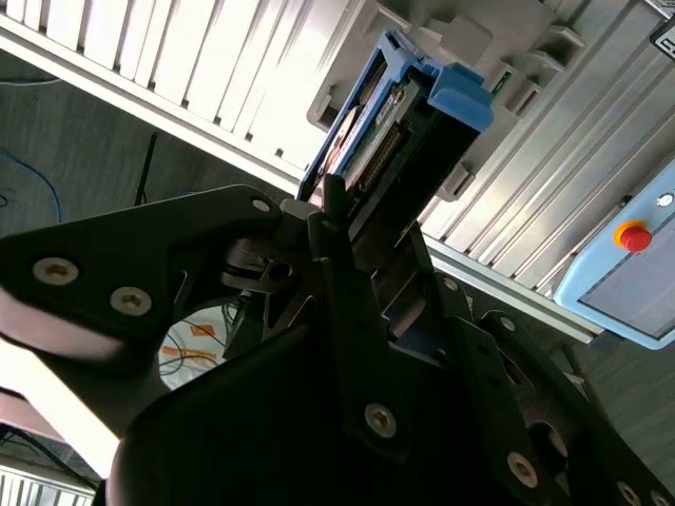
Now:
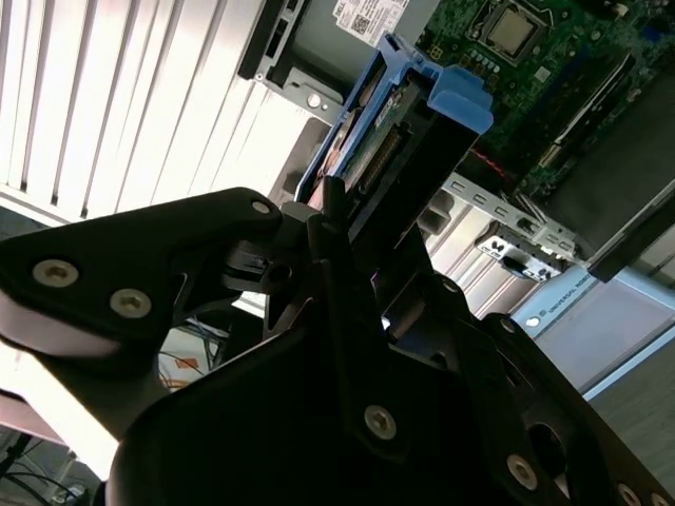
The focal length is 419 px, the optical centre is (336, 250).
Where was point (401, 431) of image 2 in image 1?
on the gripper
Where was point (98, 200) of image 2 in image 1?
[135, 46]
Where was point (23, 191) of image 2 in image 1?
[41, 34]
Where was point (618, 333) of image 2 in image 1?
out of view
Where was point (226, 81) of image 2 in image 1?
out of view
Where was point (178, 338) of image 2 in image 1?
hidden
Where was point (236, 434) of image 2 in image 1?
on the gripper
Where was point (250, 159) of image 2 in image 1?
out of view
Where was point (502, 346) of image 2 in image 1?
on the gripper
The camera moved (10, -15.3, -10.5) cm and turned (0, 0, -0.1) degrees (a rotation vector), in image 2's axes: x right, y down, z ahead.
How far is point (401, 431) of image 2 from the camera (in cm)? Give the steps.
Same point in image 1: it moves with the camera, so can't triangulate
Estimated depth ≈ 6.7 cm
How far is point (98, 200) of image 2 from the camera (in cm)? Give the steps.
Same point in image 1: (135, 46)
Lens distortion: small
Without the rotation = (135, 46) rotated by (0, 0, 0.1) degrees = (135, 46)
Parallax in y = 46 − 200 = -154 px
Pixels from centre = 46 − 250 = -204 px
Depth = (focal length × move down − pixels from centre × move ahead) ÷ parallax = (419 × (-15.3) − (-204) × (-10.5)) ÷ (-154) = (-6410.7 − 2142) ÷ (-154) = -8552.7 ÷ (-154) = 55.5 cm
